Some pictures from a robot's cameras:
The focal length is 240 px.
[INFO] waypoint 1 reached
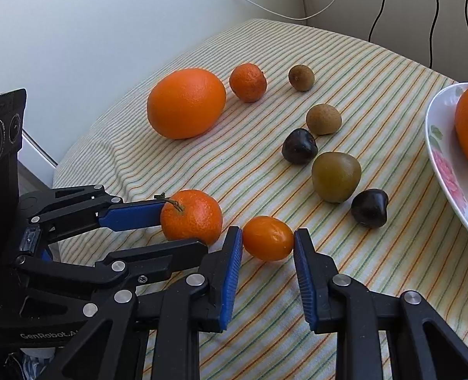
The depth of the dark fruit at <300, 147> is 158 mm.
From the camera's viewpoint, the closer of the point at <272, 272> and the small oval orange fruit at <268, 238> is the small oval orange fruit at <268, 238>.
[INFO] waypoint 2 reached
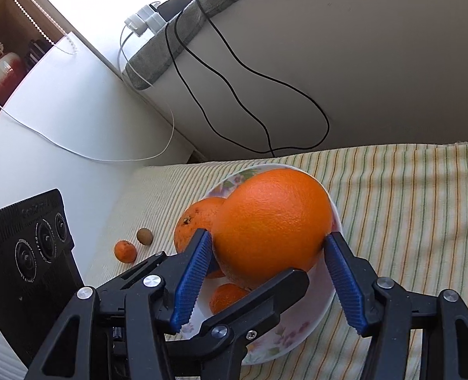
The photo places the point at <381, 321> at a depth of 57 mm.
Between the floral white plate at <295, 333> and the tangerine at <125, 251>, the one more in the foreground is the floral white plate.
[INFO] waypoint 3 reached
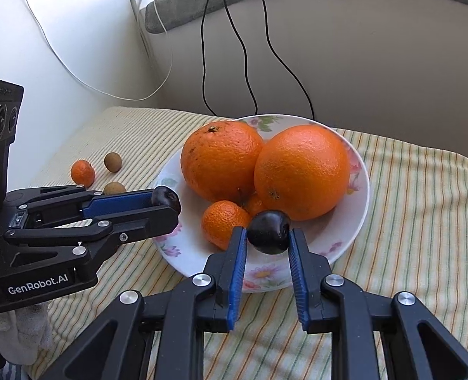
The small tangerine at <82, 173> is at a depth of 279 mm.
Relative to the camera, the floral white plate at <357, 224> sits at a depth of 136 mm.
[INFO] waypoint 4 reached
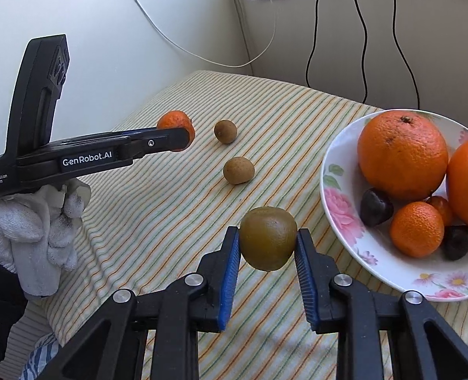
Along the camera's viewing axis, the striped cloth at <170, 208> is 229 mm out.
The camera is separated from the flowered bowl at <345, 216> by 143 mm.
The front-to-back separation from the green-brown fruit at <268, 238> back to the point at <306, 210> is 77 mm.
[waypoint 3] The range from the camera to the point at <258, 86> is 424 mm.
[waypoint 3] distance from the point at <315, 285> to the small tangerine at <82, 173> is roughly 317 mm
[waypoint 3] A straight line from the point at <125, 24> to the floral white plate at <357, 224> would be 632 mm long.
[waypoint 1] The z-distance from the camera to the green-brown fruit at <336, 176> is 131 mm.
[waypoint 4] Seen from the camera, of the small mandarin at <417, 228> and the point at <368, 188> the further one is the point at <368, 188>.
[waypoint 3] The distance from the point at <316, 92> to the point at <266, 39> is 132 mm.
